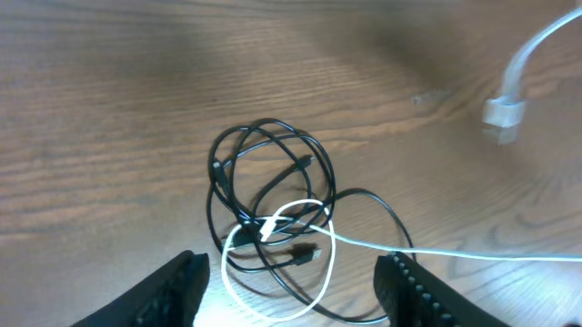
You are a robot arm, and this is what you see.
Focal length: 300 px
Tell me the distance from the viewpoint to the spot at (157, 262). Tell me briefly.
I'd say 29.5 cm.
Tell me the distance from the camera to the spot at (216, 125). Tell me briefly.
Maybe 33.7 cm.
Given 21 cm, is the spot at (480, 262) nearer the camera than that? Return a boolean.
false
